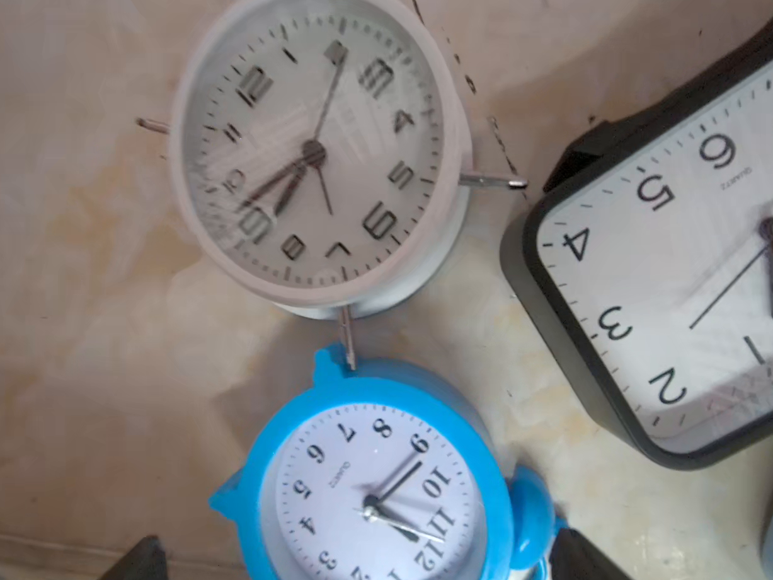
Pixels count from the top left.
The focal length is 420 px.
Looking at the picture, is the round blue twin-bell clock located at 383,529 to the right or to the left of the fingertips?
right

Which horizontal direction does the white round clock located at 319,141 take toward the black-framed square clock located at 752,226 in this image, right or left?
right

which way does the black-framed square clock located at 752,226 move in the image to get to the round blue twin-bell clock located at 383,529, up or down?
down

Assuming the white round clock located at 319,141 stays put, should the round blue twin-bell clock located at 383,529 be carried down or up in the picture to reach it?
up

